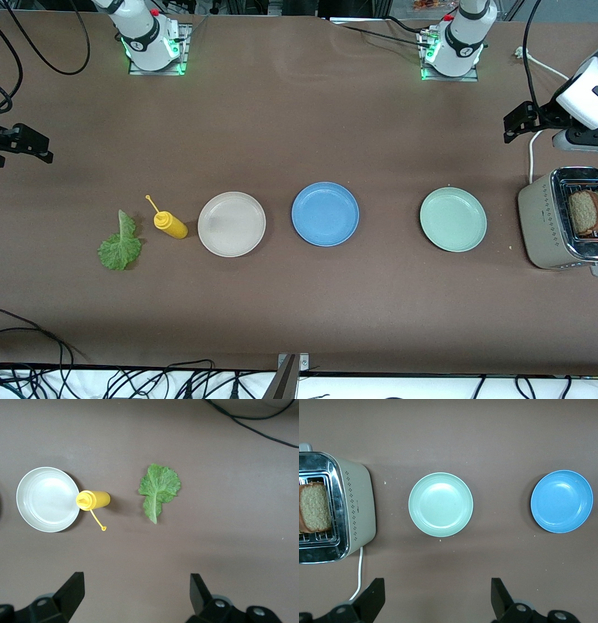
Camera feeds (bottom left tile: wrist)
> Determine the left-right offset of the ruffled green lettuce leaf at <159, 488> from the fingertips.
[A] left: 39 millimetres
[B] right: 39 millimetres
[B]
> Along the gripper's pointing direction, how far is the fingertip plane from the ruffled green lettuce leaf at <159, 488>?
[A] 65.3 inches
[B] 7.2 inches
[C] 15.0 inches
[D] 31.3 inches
[C]
